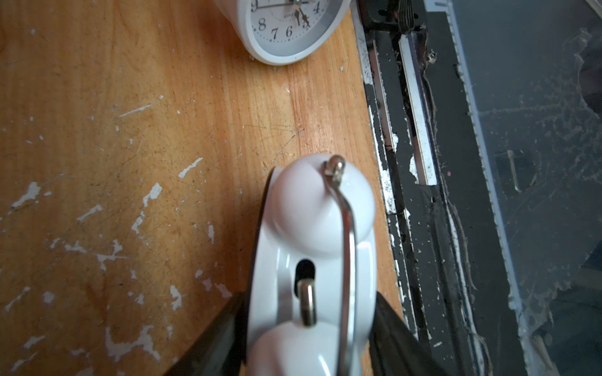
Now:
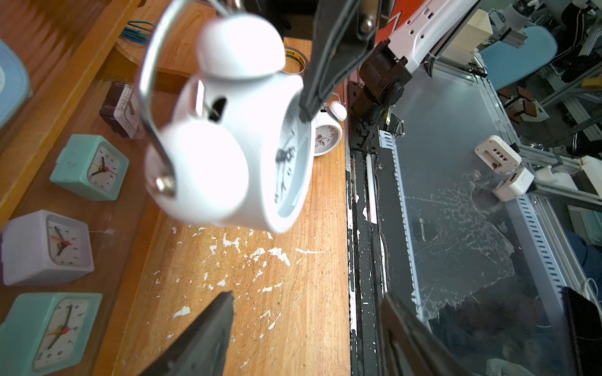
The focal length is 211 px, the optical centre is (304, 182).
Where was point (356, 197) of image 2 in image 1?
[392, 140]
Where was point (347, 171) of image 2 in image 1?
[367, 84]
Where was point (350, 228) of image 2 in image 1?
[391, 212]
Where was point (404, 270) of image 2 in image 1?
[493, 259]
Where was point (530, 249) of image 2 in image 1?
out of view
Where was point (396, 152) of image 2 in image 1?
[454, 17]
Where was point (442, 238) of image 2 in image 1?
[543, 176]
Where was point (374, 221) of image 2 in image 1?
[433, 180]
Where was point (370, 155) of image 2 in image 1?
[407, 36]
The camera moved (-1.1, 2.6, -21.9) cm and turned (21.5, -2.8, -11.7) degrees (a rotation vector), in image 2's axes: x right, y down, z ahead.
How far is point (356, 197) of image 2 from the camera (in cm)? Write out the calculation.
Match in image 1: (392, 140)
Lens distortion: small
Without the rotation = (392, 140) rotated by (-21.5, 2.8, 11.7) degrees = (404, 240)
Disparity in x = 404 - 356 = 48 px
Pixels from centre = 404 - 304 = 100 px
Depth = (focal length · move right - pixels from centre · move ahead) / disparity = (211 · (-1.1) - 100 · (-21.9)) / 48 = (-232.1 - (-2190)) / 48 = 1957.9 / 48 = 40.8 cm
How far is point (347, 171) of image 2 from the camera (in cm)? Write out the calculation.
Match in image 1: (367, 84)
Lens distortion: small, but non-square pixels can throw off triangulation
Depth ≈ 42.6 cm
